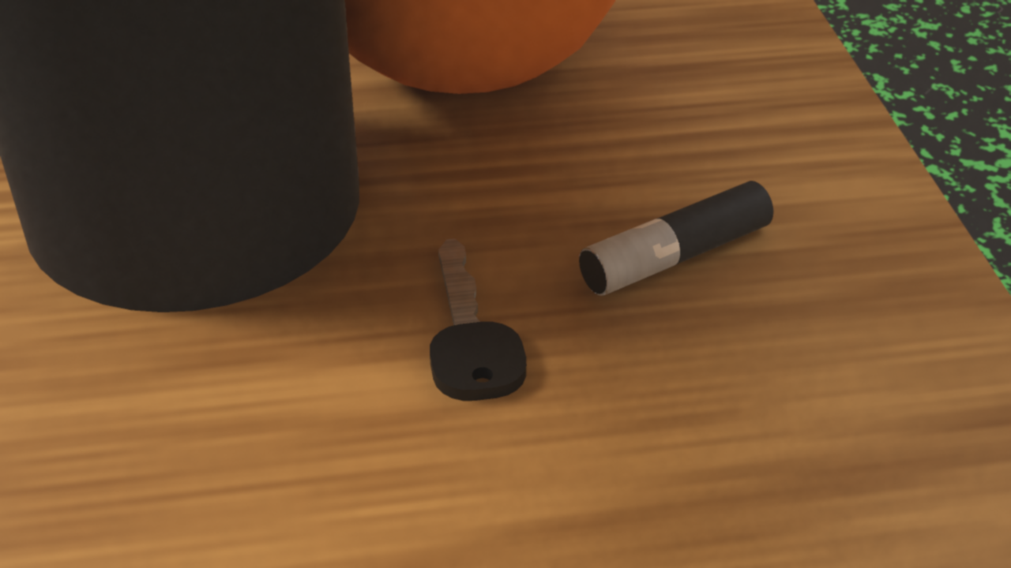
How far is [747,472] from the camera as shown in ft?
0.763

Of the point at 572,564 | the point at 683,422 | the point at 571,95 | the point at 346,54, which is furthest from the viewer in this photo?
the point at 571,95

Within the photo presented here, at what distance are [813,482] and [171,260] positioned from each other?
0.420ft

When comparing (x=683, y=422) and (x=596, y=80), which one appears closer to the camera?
(x=683, y=422)

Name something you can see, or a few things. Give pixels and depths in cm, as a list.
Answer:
- battery [675,237]: 26.7 cm

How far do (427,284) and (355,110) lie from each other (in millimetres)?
66

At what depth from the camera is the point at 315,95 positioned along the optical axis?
0.821 feet

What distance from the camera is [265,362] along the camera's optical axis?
0.826 ft

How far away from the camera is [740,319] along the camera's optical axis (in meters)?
0.263

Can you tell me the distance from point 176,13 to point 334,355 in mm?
72

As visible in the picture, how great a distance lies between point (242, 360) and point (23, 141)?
0.189 feet

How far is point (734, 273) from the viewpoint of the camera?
27.3 centimetres

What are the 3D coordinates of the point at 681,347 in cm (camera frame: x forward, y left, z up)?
(25.6, -3.5, -1.3)

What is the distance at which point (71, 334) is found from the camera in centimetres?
25.7

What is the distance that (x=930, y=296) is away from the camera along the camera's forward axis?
26.8 cm

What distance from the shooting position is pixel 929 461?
0.771ft

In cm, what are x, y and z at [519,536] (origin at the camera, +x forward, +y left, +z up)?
(22.1, -0.2, -4.3)
